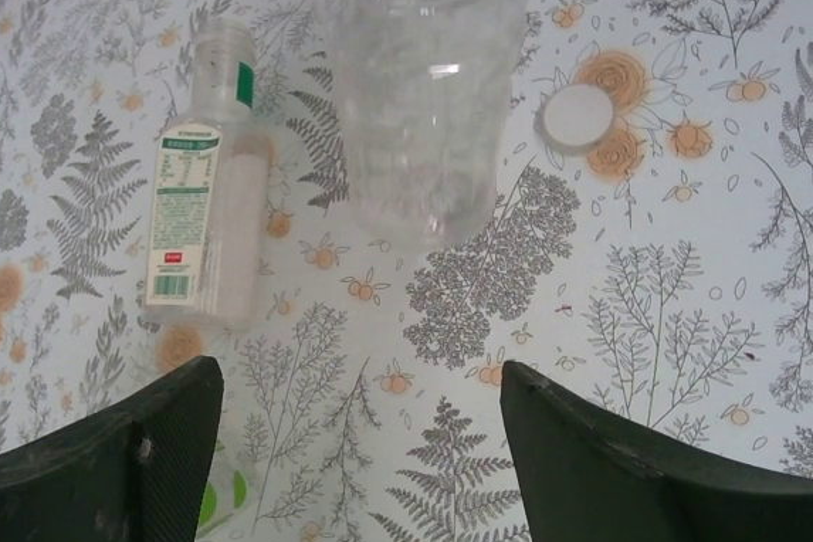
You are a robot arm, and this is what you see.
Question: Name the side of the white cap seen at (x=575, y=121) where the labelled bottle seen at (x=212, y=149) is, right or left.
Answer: Left

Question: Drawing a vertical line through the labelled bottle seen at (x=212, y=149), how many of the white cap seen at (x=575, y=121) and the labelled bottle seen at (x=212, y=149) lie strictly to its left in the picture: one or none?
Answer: None

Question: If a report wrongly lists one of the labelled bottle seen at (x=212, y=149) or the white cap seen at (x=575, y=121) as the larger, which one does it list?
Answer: The white cap

